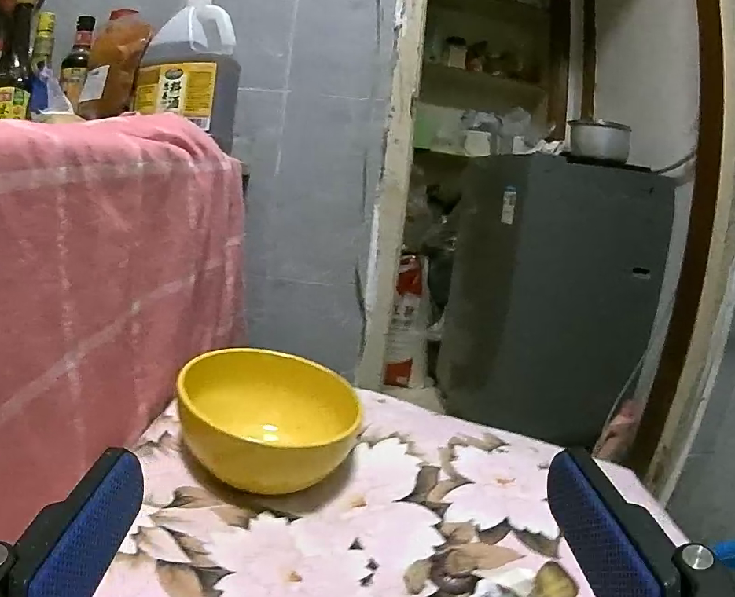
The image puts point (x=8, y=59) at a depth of 18.1 inches.
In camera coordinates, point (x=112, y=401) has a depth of 11.6 inches.
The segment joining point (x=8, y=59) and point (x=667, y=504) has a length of 59.6 inches.
